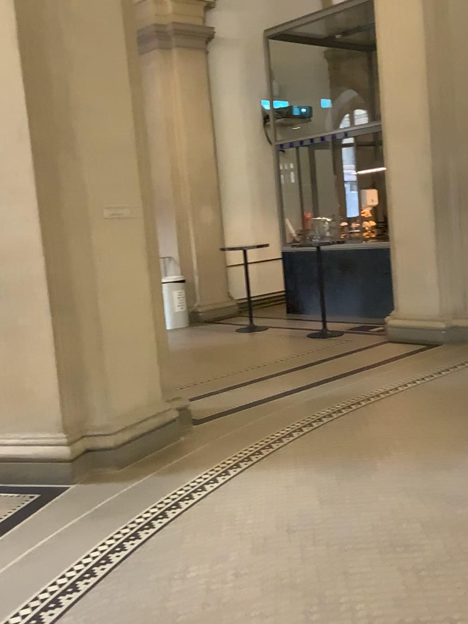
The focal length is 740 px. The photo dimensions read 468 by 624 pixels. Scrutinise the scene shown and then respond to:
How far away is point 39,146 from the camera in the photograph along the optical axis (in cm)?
439

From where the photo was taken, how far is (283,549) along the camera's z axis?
129 inches

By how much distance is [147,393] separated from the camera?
502cm

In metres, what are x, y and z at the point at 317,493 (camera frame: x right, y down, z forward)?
(0.44, 0.94, 3.87)

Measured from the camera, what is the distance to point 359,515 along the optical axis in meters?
3.56

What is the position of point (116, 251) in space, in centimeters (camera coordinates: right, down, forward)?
(-74, -39, 471)

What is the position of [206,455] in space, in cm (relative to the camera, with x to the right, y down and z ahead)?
(-17, 89, 462)

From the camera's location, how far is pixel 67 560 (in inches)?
133

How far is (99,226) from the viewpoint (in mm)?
4602

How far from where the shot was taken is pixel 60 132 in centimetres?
447

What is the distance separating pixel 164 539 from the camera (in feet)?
11.5

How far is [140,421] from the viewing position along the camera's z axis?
498 cm
